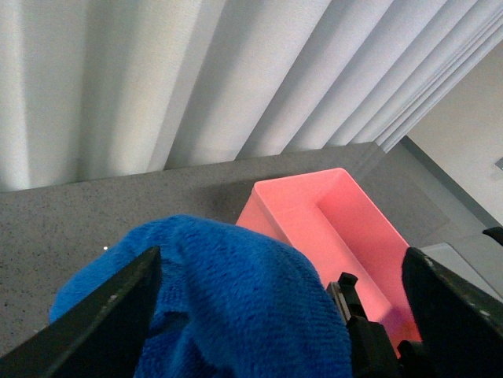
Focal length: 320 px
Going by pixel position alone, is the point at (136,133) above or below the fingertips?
above

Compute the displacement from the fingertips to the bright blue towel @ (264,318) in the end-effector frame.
left 0.005 m / down 0.013 m / back 0.012 m

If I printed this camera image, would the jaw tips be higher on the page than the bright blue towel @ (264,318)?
yes

